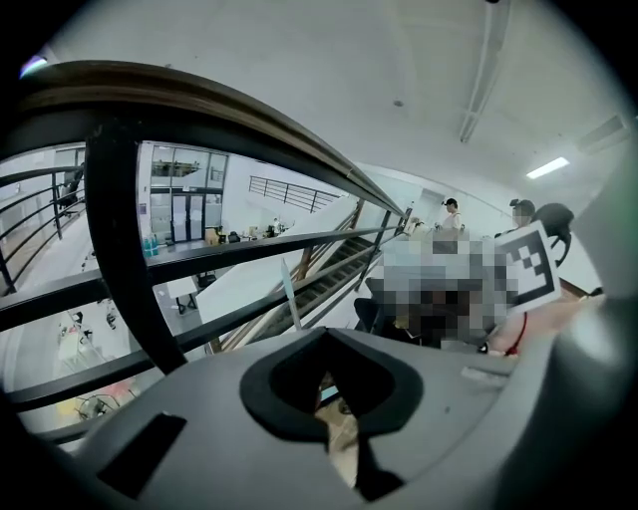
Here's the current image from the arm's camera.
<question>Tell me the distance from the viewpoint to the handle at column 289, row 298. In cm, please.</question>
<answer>42.9</answer>
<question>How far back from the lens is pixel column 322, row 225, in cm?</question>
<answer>325.9</answer>
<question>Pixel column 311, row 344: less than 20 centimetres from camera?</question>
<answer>Yep</answer>
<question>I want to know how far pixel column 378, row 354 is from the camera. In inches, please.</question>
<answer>2.6</answer>
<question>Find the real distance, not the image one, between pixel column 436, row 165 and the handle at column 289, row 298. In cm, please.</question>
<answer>444.1</answer>
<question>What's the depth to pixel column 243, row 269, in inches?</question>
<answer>84.8</answer>
